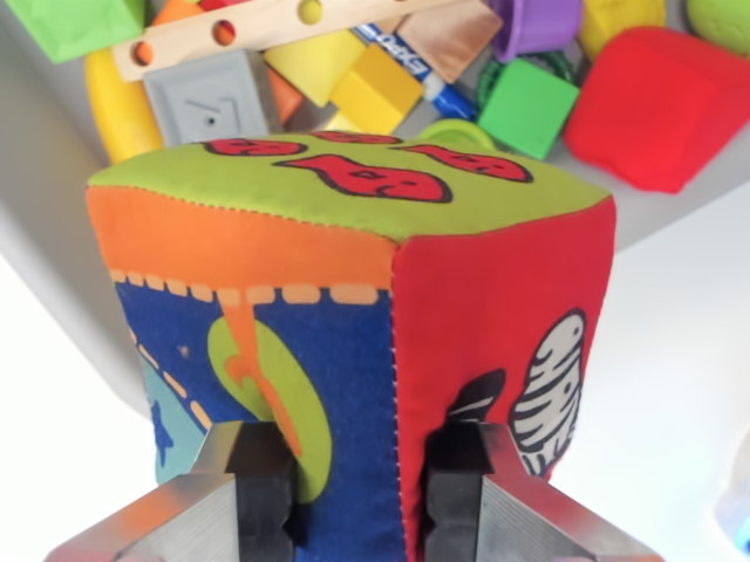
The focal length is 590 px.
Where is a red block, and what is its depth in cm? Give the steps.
Position in the image: (662, 102)
Opposite edges: (626, 181), (697, 39)
Apparent size = sqrt((697 - 626)**2 + (181 - 39)**2) = 159 px
Actual size ~ 8.6 cm
Depth = focal length * actual size / apparent size = 590 * 8.6 / 159 = 31.9 cm
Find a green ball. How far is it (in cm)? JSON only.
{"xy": [720, 22], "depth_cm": 33.3}
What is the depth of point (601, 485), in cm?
47.8
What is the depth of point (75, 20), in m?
0.319
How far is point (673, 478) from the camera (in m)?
0.478
